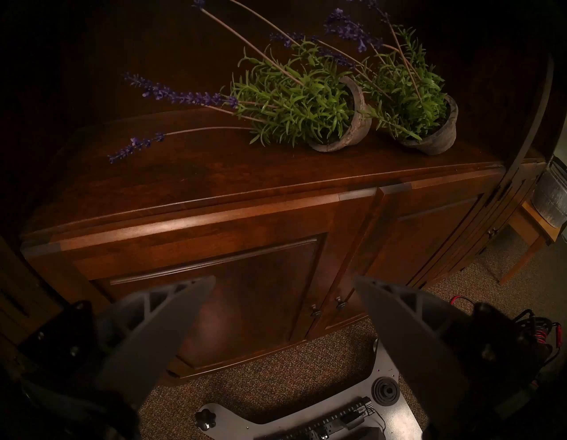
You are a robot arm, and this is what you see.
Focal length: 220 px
Estimate the camera's range to the spot at pixel (234, 210). Measure in metres. Roughly is fine.
=> 0.21
Would the spot at pixel (185, 109) be more than 0.21 m from the camera in this shot?
=> Yes.
How far off is the spot at pixel (154, 366) from whoever took this picture (metres)? Roughly is fine.
=> 0.06
